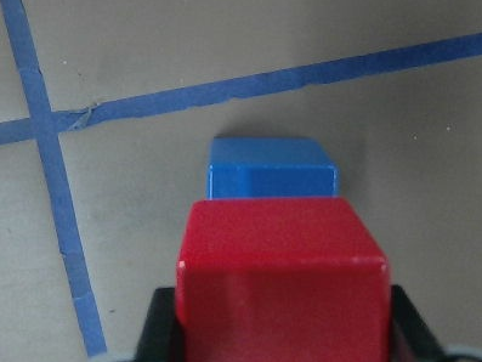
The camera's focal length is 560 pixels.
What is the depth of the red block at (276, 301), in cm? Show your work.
Physical span ~ 5.0 cm
Endpoints: (176, 301), (389, 301)
Apparent span = 389 - 176 = 213 px
Depth = focal length * physical span / apparent span = 560 * 5.0 / 213 = 13.1 cm
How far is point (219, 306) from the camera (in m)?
0.13
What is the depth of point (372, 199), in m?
0.27
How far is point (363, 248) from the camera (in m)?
0.14
